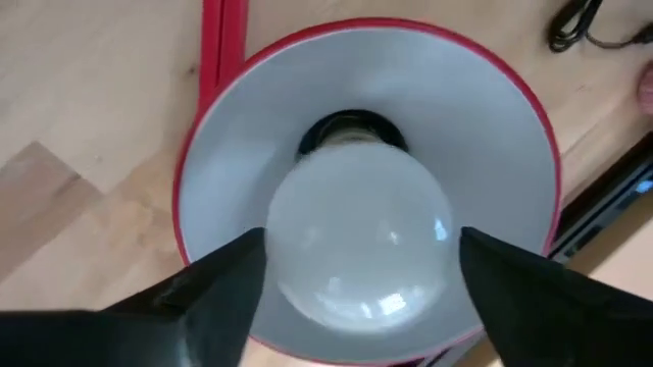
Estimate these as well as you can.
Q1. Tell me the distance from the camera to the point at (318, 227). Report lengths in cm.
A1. 9.0 centimetres

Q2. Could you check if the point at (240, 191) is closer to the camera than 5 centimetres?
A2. no

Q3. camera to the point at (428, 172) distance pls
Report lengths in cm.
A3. 9.5 centimetres

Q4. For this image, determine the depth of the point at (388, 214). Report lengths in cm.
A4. 9.1 centimetres

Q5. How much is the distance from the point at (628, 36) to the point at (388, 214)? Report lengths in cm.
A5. 33.2 centimetres

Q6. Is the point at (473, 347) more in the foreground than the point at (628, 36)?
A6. no

